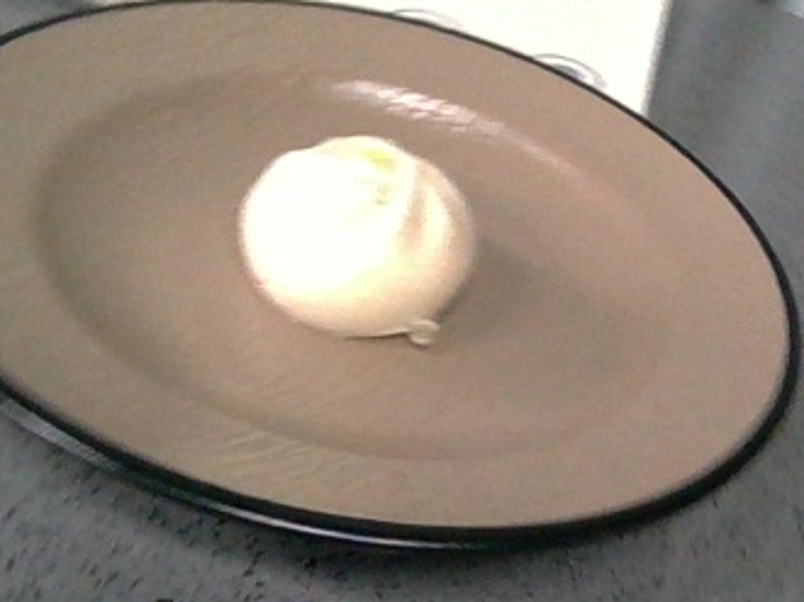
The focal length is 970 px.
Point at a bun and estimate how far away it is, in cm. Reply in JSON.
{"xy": [356, 237], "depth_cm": 22.4}
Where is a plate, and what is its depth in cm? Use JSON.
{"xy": [84, 186], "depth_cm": 24.1}
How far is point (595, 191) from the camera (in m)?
0.302
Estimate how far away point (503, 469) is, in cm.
19.6
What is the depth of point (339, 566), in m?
0.219
